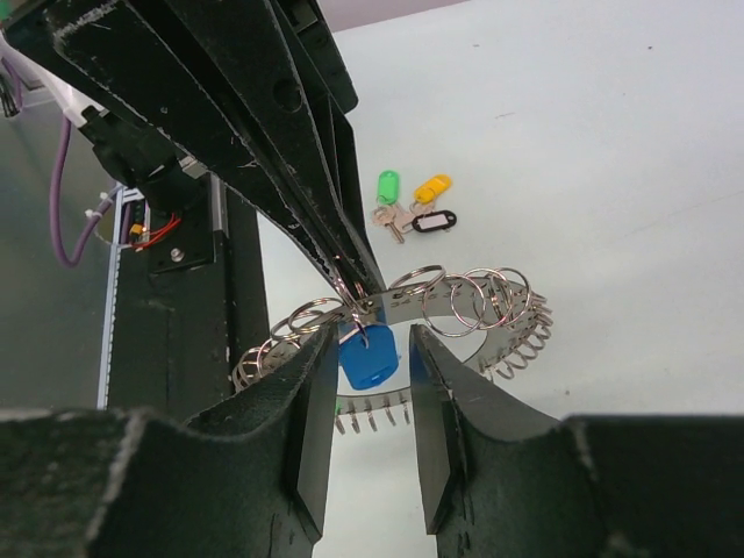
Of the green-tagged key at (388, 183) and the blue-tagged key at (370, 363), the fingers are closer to the blue-tagged key.
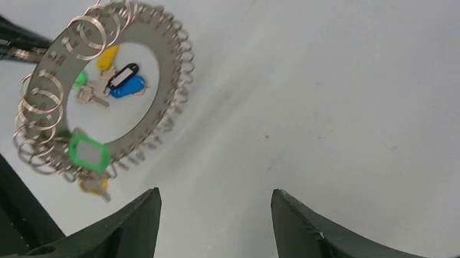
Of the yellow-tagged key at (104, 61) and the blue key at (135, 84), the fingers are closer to the blue key.
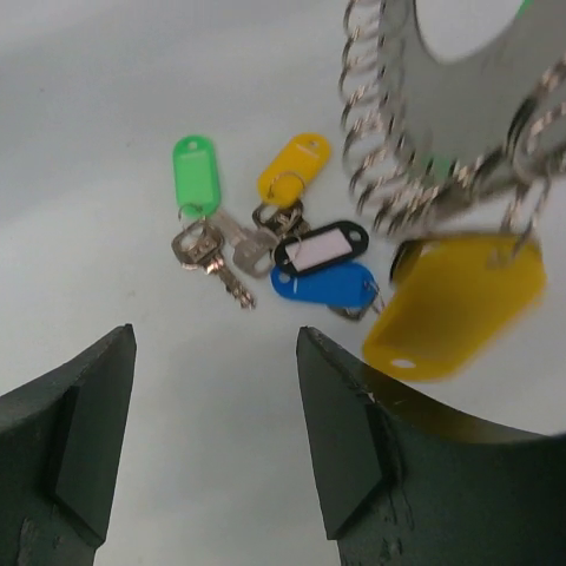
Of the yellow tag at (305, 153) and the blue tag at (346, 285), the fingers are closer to the blue tag.
